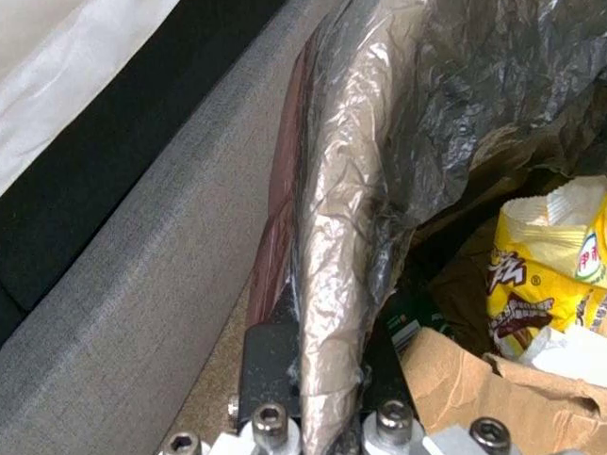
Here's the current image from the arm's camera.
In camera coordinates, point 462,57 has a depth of 14.4cm.
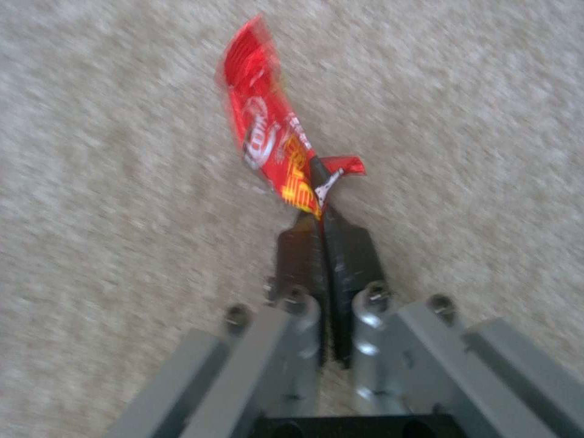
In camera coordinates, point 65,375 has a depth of 10.6cm.
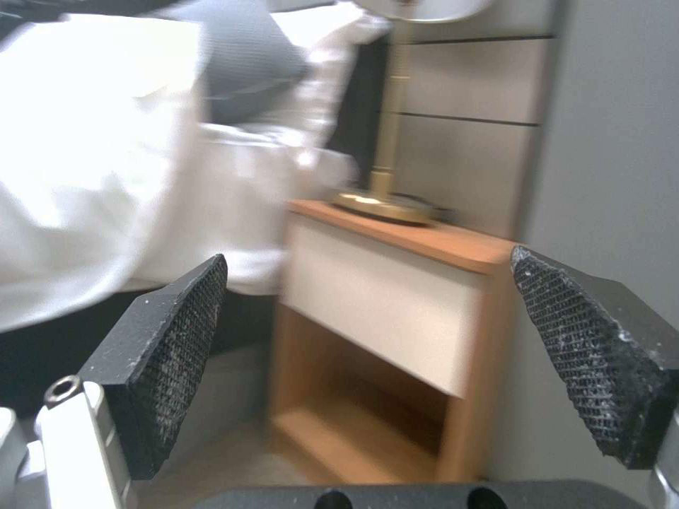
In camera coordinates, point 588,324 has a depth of 8.7cm.
